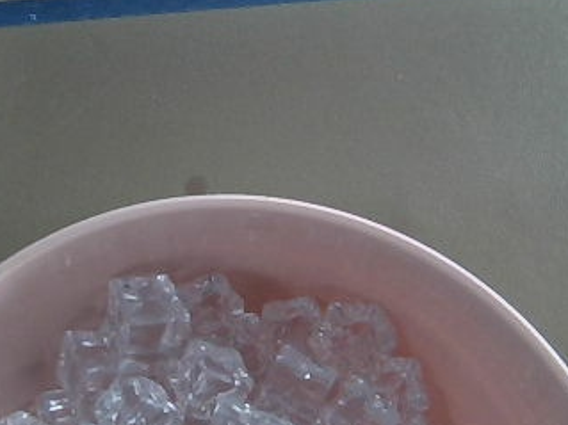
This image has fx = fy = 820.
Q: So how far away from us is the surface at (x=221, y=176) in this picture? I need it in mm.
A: 308
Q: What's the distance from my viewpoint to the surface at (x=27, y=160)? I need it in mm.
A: 305
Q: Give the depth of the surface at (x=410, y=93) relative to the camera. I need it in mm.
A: 315
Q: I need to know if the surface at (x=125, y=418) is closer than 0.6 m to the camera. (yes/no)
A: Yes
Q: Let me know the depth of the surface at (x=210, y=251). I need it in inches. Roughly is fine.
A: 9
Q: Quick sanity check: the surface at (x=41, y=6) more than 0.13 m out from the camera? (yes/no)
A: Yes
